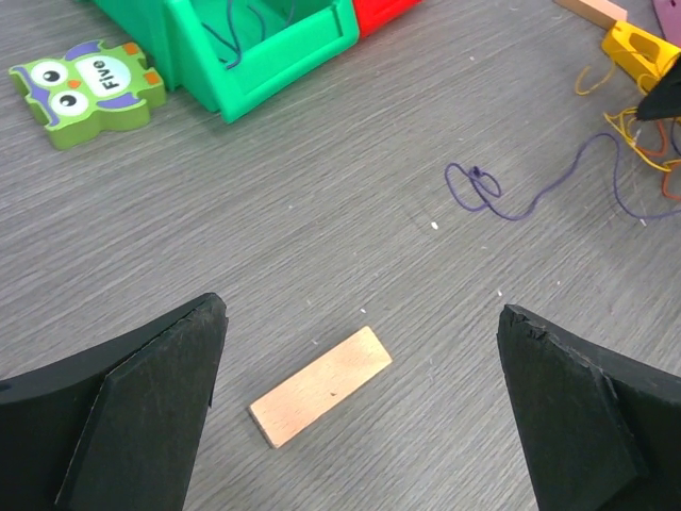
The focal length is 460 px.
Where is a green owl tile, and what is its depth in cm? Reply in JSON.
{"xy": [93, 91], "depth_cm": 25.9}
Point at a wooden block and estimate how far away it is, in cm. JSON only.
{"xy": [293, 405], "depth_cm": 22.7}
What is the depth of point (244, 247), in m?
0.267
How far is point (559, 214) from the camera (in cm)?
34.6
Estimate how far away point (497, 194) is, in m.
0.337
